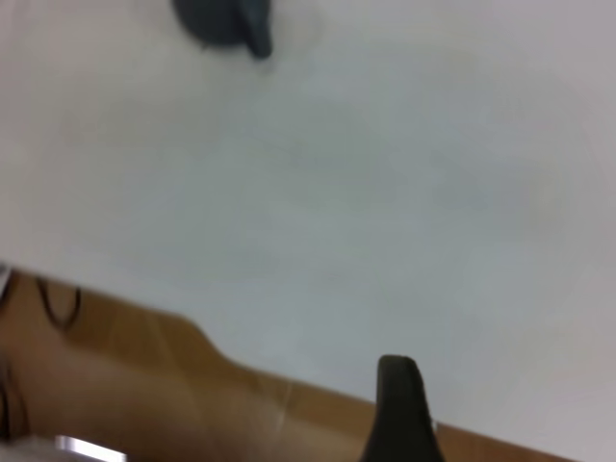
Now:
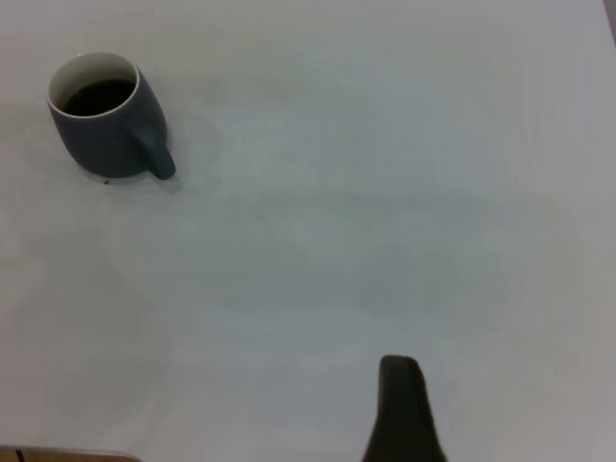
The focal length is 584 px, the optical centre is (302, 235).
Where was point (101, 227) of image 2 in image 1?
[192, 94]
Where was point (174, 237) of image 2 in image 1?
[260, 119]
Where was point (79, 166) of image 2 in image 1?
[179, 25]
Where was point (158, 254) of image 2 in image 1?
[241, 133]
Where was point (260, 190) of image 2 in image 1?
[352, 87]
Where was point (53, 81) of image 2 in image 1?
out of view
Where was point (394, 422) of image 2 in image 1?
on the gripper
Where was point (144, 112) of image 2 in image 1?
out of view
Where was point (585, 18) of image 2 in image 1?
out of view
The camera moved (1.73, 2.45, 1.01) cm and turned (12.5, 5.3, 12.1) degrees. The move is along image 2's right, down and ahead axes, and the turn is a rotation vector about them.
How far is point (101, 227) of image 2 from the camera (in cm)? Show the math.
In image 1: (192, 94)
Lens distortion: small
With the camera's turn undone = (192, 94) rotated by (-12.5, -5.3, -12.1) degrees = (124, 253)
Disparity in y = 253 − 227 = 26 px
Pixels from centre = 253 − 235 = 18 px
Depth = (focal length × move down − pixels from centre × move ahead) ÷ disparity = (584 × 2.45 − 18 × 1.01) ÷ 26 = (1430.8 − 18.18) ÷ 26 = 1412.62 ÷ 26 = 54.3 cm
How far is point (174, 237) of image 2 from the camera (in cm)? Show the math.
In image 1: (260, 119)
Lens distortion: small
With the camera's turn undone = (260, 119) rotated by (-12.5, -5.3, -12.1) degrees = (197, 263)
Disparity in y = 263 − 237 = 26 px
Pixels from centre = 263 − 235 = 28 px
Depth = (focal length × move down − pixels from centre × move ahead) ÷ disparity = (584 × 2.45 − 28 × 1.01) ÷ 26 = (1430.8 − 28.28) ÷ 26 = 1402.52 ÷ 26 = 53.9 cm
